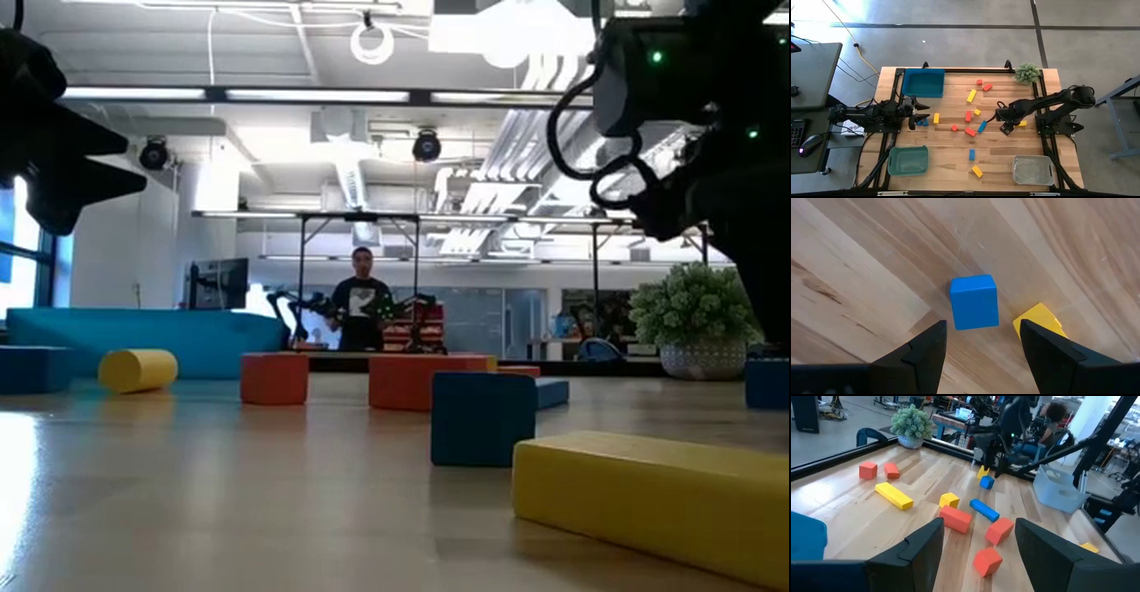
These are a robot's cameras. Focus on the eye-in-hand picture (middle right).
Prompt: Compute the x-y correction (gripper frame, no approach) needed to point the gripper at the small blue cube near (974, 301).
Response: Approximately 7mm to the left and 12mm up.

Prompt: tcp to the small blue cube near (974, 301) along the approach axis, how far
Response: The small blue cube near (974, 301): 12mm.

